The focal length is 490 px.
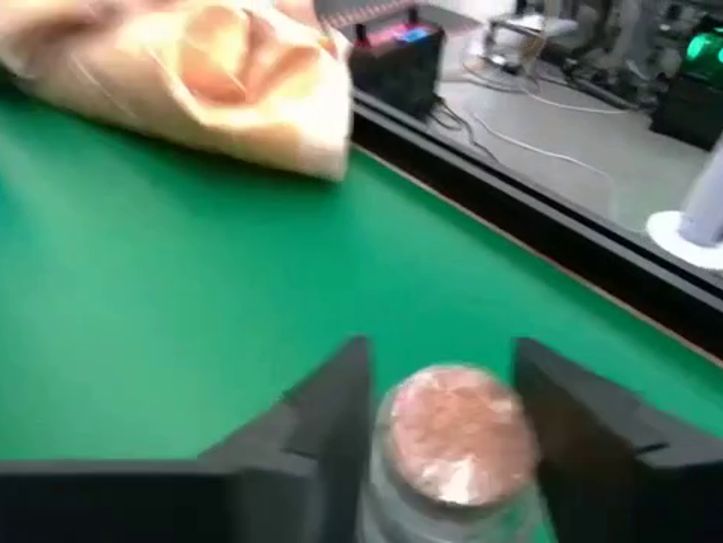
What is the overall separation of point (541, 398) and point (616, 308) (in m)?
0.123

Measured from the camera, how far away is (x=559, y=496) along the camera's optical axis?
2.97 inches

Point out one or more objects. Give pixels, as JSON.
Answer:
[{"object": "tiny clear jar", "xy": [458, 438]}]

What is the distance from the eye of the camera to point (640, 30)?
237.4 cm

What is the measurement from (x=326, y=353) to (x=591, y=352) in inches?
3.70

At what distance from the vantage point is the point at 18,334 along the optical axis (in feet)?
0.539

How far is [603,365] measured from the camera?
0.164 m

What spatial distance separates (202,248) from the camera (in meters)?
0.195

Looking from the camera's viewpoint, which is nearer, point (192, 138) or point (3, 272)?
point (3, 272)

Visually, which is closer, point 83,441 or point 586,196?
point 83,441

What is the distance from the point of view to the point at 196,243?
0.643 feet

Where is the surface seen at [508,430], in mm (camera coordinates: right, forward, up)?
(23, 73, -24)

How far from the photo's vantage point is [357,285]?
0.185 meters

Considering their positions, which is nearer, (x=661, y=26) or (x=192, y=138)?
(x=192, y=138)

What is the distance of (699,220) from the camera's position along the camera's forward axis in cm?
148.2

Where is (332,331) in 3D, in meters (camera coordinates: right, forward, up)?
(-0.010, 0.170, -0.021)

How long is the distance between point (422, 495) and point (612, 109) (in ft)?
8.303

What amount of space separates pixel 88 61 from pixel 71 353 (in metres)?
0.159
